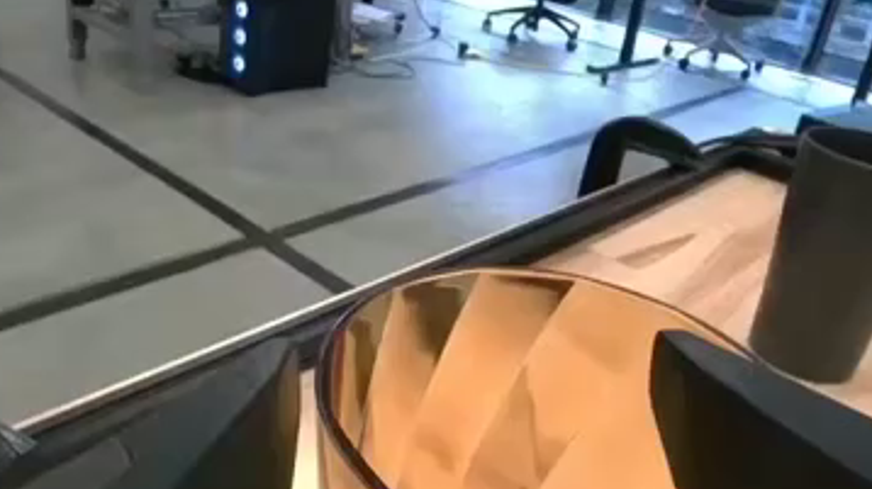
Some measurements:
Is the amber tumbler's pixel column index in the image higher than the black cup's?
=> No
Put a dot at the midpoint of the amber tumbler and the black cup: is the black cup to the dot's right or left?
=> Right
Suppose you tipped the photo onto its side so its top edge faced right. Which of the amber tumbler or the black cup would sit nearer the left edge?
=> The amber tumbler
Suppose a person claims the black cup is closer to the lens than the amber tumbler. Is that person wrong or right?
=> Wrong
